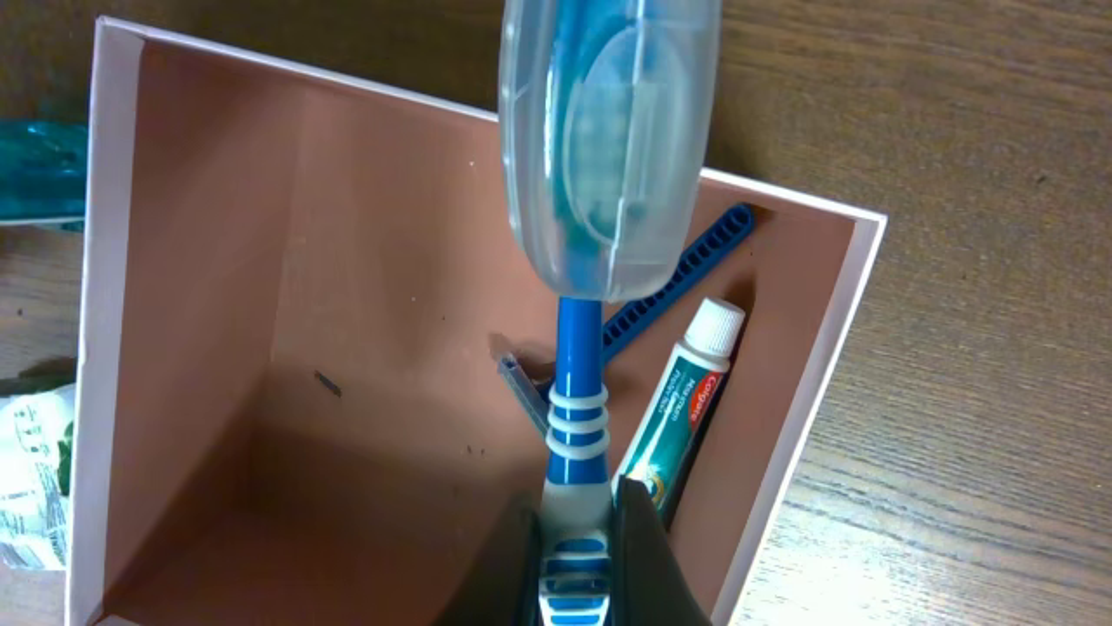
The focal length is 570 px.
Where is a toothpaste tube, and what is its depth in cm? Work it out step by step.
Location: (662, 451)
Edges: (653, 395), (708, 418)
Size in the image = sqrt((708 - 653)^2 + (418 - 395)^2) = 60 px
Real size ≈ 2.2 cm
Distance = focal length * real size / size in the image = 570 * 2.2 / 60 = 20.9 cm
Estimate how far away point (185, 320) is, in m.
0.191
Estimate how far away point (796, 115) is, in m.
0.205
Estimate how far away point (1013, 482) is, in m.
0.221
